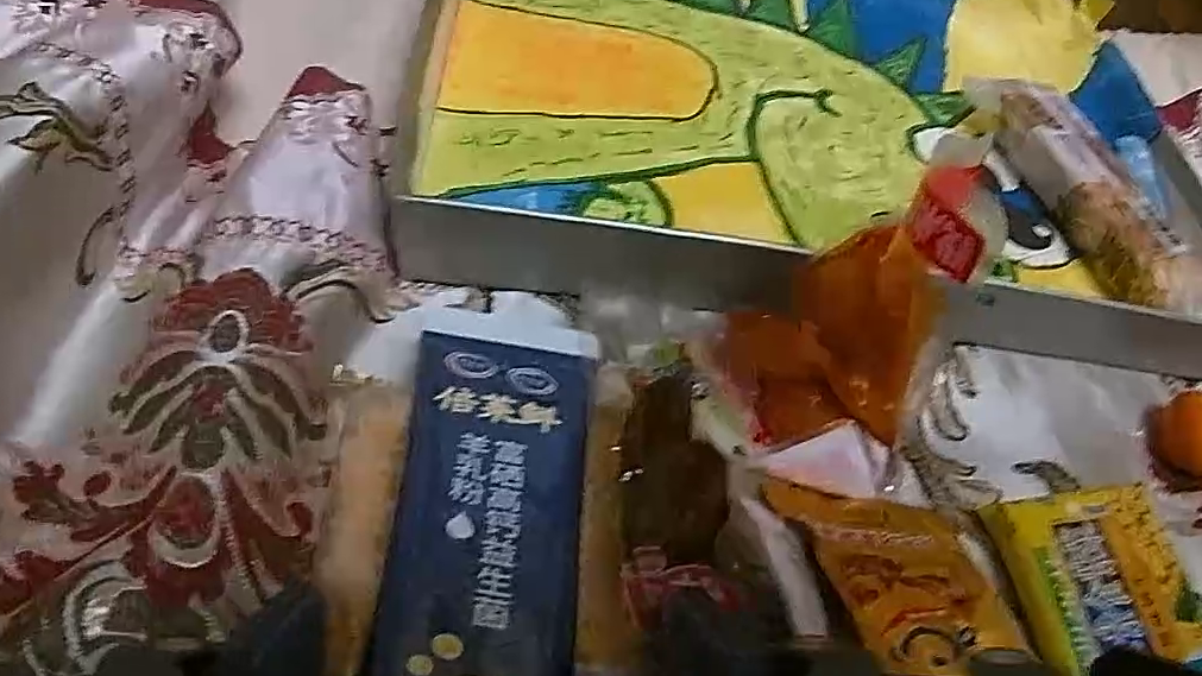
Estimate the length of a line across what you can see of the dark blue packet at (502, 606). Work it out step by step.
Real size ≈ 3.7 cm
Edge pixels: (382, 585), (575, 619)
Size in the image = √((575 − 382)² + (619 − 585)²) = 196 px
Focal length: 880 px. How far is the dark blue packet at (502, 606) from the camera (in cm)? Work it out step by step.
Depth = focal length × real size / size in the image = 880 × 3.7 / 196 = 16.6 cm
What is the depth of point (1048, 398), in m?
0.266
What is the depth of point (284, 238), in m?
0.253
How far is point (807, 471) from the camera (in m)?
0.230
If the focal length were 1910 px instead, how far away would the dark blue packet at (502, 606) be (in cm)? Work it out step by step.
Depth = focal length × real size / size in the image = 1910 × 3.7 / 196 = 36.1 cm
